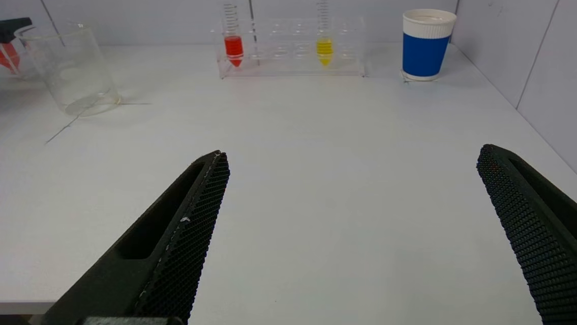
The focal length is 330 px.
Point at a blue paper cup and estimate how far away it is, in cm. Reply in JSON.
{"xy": [428, 24], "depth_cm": 45.5}
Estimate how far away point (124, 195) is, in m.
0.314
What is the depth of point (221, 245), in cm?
26.7
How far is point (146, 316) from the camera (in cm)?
6.8
